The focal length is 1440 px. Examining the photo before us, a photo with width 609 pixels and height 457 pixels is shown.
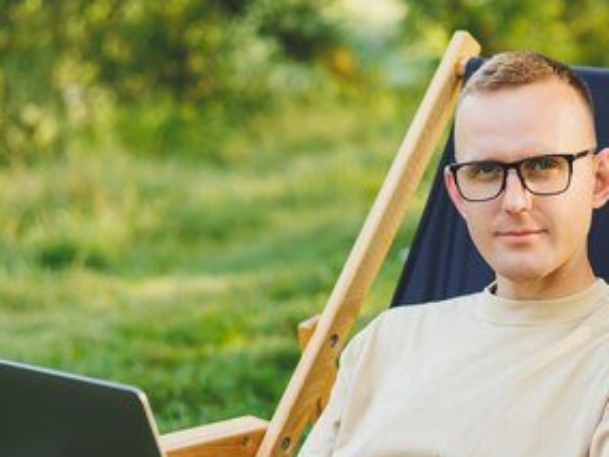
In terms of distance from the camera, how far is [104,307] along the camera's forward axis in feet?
21.8

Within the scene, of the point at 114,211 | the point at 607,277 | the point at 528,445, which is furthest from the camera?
the point at 114,211

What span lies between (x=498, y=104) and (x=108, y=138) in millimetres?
9171

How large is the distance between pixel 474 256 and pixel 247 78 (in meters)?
9.58

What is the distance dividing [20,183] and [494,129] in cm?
706

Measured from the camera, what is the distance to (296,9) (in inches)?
519

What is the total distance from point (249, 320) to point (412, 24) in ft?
23.4

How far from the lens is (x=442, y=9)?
40.2 feet

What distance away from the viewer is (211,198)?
9311 mm

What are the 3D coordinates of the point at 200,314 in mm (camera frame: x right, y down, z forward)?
(-442, 366, 6162)

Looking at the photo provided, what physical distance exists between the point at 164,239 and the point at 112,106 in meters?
4.28

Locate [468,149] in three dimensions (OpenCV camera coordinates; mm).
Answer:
(286, -138, 2519)

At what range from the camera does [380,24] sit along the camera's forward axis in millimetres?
15200

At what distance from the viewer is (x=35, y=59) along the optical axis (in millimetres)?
11855

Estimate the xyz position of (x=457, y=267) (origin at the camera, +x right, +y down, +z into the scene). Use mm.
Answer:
(349, 87, 3271)

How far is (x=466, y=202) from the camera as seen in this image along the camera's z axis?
252cm

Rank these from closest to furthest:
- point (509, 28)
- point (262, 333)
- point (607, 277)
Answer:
1. point (607, 277)
2. point (262, 333)
3. point (509, 28)

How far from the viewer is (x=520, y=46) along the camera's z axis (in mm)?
11589

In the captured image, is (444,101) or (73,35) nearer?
(444,101)

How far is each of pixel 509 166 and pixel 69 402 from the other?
0.86 meters

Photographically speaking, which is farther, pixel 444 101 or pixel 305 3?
pixel 305 3

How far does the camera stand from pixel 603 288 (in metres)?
2.55

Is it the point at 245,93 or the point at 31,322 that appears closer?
the point at 31,322
